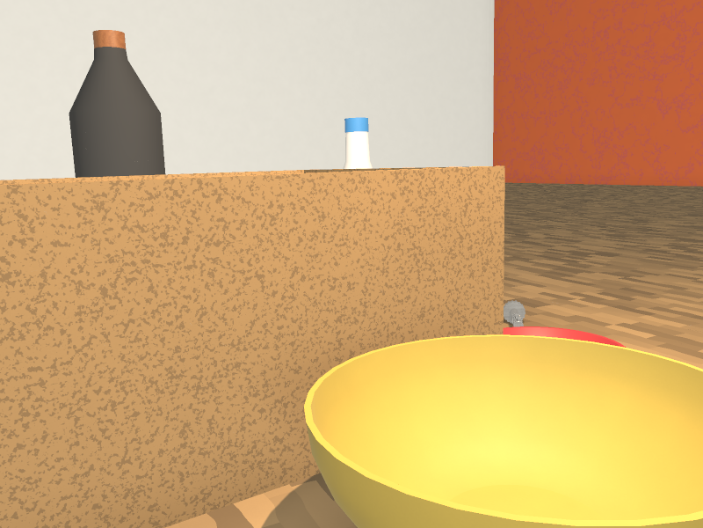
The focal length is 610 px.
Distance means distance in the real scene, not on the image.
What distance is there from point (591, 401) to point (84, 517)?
0.881ft

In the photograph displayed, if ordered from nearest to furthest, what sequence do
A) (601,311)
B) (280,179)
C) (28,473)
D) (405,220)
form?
(28,473) → (280,179) → (405,220) → (601,311)

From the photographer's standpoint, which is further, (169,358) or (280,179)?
(280,179)

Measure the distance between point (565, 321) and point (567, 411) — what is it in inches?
12.92

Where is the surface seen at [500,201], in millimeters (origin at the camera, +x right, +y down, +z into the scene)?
(99, -42, 407)

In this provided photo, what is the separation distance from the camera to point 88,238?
0.266 meters

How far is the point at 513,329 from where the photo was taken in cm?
54.7

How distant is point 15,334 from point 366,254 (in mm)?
181

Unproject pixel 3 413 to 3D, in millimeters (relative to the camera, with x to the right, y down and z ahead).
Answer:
(-145, 62, 255)

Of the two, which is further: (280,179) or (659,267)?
(659,267)

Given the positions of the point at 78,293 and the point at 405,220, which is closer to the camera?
the point at 78,293

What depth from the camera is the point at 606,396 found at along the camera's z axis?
341 millimetres

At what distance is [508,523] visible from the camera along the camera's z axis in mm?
181

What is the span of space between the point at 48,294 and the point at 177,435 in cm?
9.2

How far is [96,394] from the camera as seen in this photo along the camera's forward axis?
0.904 feet

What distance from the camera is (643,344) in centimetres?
57.1

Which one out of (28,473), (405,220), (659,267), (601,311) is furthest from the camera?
(659,267)

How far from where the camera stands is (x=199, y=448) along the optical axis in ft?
1.006

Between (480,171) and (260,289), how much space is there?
0.551ft

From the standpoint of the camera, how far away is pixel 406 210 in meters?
0.363

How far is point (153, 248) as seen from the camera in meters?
0.282

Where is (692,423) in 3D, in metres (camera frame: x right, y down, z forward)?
(0.167, 0.078, 0.299)

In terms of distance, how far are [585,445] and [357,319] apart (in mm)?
143
